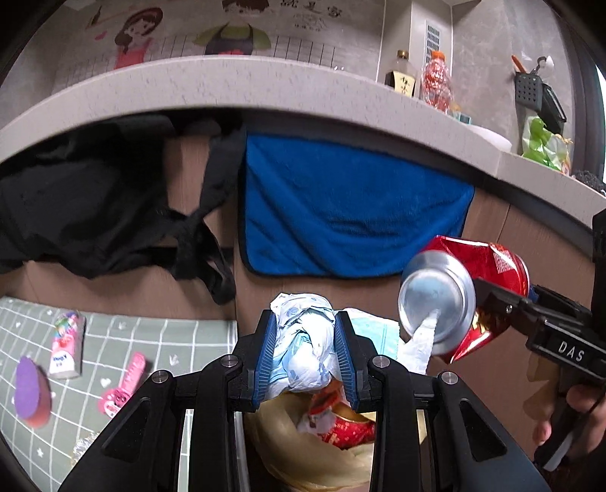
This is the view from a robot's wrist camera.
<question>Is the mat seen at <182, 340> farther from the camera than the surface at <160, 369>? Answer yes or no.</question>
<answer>yes</answer>
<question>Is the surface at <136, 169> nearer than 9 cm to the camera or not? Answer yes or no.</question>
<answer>no</answer>
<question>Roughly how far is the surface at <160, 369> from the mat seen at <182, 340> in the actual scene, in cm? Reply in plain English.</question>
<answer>Just about 5.4 cm.</answer>
